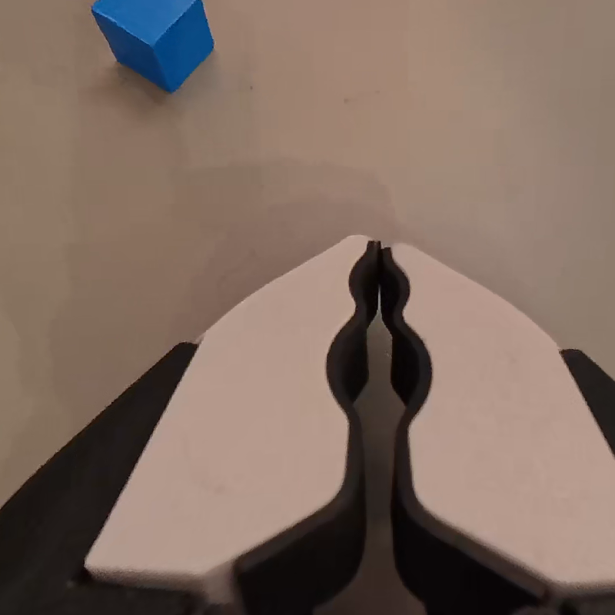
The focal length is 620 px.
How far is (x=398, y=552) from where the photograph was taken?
0.077 m

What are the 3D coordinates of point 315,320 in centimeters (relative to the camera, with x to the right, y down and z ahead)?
(0.2, 0.2, 10.2)

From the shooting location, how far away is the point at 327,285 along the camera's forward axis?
0.111 metres

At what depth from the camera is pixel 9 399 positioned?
0.158 metres

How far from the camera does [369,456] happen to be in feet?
0.490

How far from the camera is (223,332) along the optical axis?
0.101 m

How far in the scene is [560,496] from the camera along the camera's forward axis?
71mm

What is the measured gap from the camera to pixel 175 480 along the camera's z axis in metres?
0.078

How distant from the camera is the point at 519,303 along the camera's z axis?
157 millimetres

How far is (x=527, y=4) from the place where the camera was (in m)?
0.183
